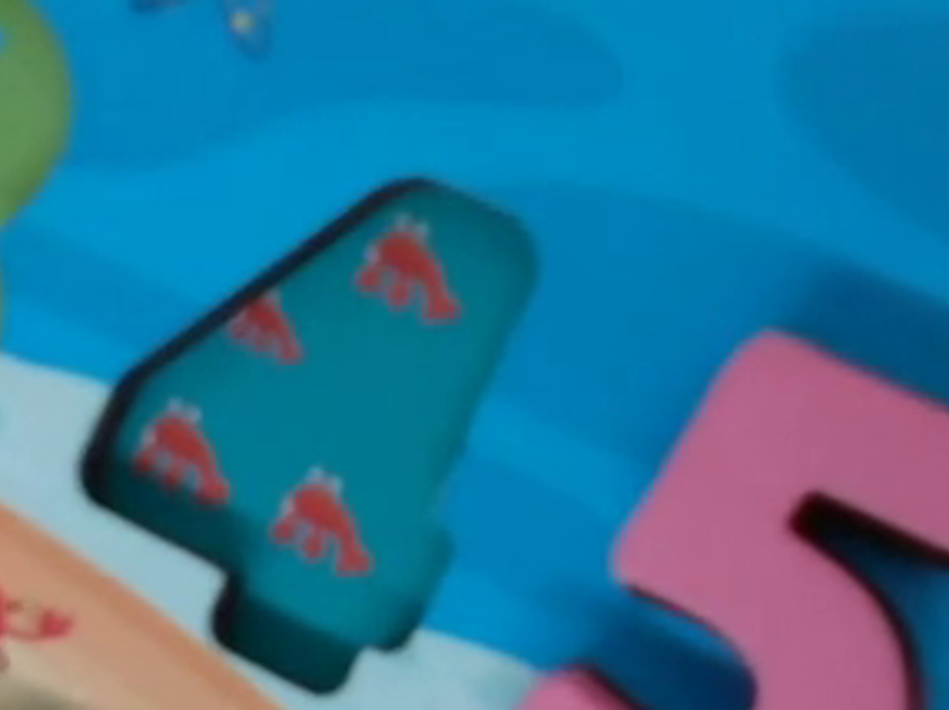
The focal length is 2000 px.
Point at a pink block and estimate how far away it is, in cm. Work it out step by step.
Pixel: (794, 429)
Edges: (614, 548), (914, 698)
Size in the image = √((914 − 614)² + (698 − 548)²) = 335 px
True size ≈ 2.6 cm
Distance = focal length × true size ÷ size in the image = 2000 × 2.6 ÷ 335 = 15.5 cm
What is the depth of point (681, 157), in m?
0.16
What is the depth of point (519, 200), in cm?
16.7
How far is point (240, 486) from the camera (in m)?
0.17
